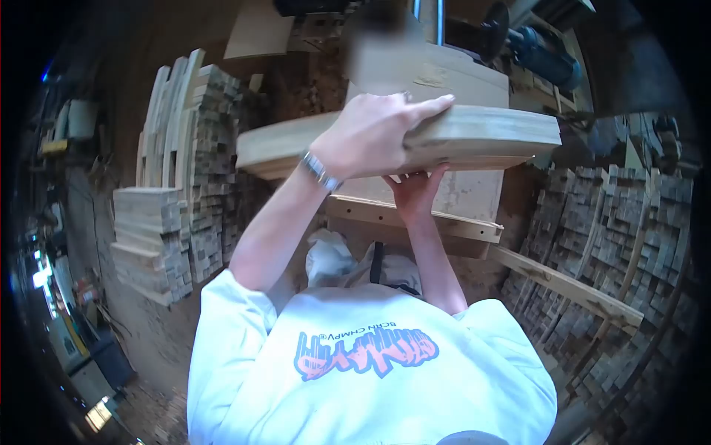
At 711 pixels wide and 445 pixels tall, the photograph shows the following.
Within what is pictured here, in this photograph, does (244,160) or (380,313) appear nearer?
(244,160)

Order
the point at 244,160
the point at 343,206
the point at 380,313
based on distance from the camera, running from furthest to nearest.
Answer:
the point at 343,206
the point at 380,313
the point at 244,160

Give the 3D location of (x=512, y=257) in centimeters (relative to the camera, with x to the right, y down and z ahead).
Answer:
(70.5, 15.1, 88.2)

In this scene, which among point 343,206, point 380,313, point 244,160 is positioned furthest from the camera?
point 343,206

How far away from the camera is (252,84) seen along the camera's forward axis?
1.06 metres

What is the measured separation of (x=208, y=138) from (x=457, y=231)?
97.4 centimetres

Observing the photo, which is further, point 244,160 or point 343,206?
point 343,206

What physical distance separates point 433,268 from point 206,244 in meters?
0.94

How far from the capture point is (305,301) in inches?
15.01

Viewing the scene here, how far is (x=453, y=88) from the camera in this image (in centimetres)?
48.3

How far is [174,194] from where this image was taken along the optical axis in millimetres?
602

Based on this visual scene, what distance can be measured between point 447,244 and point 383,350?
0.38 meters

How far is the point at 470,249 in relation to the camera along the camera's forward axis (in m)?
0.57

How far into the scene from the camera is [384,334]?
28.9 cm

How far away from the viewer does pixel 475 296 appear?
1.38 meters

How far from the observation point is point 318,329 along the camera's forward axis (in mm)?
320

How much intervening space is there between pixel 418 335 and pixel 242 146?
1.160ft

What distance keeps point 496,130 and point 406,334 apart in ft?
0.97

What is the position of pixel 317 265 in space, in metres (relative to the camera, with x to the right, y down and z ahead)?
(-0.141, 0.132, 0.736)

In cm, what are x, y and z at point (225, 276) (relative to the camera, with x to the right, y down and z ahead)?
(-17.0, 6.5, 24.4)

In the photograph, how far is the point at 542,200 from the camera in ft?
3.40

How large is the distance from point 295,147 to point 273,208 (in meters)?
0.08
